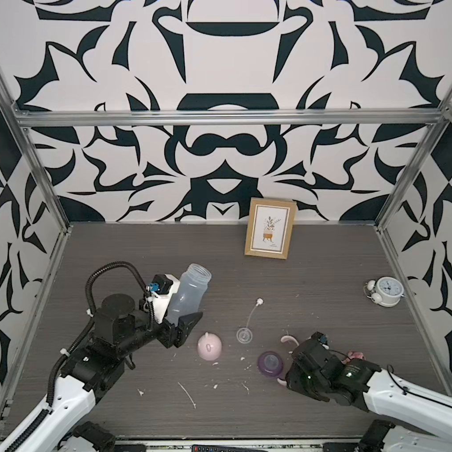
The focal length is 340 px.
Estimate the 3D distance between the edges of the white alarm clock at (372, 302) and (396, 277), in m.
0.11
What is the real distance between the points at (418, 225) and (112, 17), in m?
1.04
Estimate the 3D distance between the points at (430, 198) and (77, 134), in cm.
107.3
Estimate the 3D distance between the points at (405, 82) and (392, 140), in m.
0.18
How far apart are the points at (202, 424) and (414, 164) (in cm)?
99.2
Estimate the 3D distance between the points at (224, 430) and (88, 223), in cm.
85.0
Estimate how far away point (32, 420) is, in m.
0.47
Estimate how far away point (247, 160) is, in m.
1.08
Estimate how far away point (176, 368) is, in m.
0.90
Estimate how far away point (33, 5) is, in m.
0.75
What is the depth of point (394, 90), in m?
0.91
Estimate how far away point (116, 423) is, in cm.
81.2
